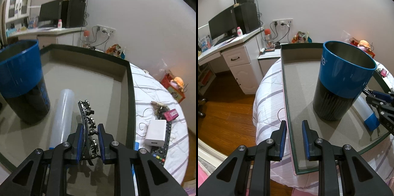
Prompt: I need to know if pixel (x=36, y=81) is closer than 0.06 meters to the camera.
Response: No

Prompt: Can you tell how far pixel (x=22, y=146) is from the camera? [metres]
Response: 0.089 meters

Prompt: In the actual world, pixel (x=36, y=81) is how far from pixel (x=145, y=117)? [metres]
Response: 0.210 meters

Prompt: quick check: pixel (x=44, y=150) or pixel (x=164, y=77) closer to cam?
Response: Pixel (x=44, y=150)

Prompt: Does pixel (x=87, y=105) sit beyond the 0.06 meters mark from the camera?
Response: Yes

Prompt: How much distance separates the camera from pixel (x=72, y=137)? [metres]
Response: 0.087 meters

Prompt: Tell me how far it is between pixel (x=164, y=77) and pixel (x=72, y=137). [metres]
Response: 1.197 meters

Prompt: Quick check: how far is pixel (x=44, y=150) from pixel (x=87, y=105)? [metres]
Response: 0.093 meters

